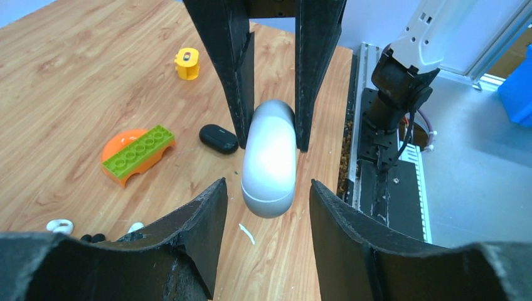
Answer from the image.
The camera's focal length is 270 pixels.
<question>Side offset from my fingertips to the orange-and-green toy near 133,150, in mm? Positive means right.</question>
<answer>-189</answer>
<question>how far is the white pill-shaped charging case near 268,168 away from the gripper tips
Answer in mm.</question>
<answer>40</answer>
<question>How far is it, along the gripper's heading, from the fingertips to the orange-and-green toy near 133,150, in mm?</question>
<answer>157</answer>
